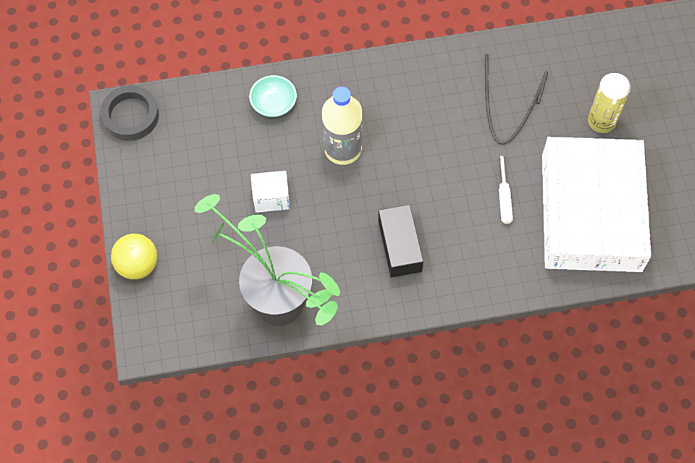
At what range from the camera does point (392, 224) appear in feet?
6.859

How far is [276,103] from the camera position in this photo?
7.359 feet

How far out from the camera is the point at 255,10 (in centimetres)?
317.4

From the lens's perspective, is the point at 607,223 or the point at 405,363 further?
the point at 405,363

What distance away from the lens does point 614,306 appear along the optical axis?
282.7 cm

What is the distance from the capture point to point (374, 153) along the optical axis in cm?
220.3

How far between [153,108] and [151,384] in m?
0.800

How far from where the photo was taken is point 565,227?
81.16 inches

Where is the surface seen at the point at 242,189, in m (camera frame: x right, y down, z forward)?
(-0.192, -0.077, 2.176)

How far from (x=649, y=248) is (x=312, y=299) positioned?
1.944 feet

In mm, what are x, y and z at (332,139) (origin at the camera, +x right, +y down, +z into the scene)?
(-26, -163, 2114)

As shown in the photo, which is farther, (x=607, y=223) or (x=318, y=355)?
(x=318, y=355)

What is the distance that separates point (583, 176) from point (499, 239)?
184 millimetres

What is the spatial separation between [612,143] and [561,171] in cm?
11.1

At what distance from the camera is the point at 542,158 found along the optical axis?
219.2cm

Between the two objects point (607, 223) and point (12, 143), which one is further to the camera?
point (12, 143)

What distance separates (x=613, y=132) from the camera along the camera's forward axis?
221.6 centimetres

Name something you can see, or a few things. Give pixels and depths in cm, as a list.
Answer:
- block (400, 241): 207.8 cm
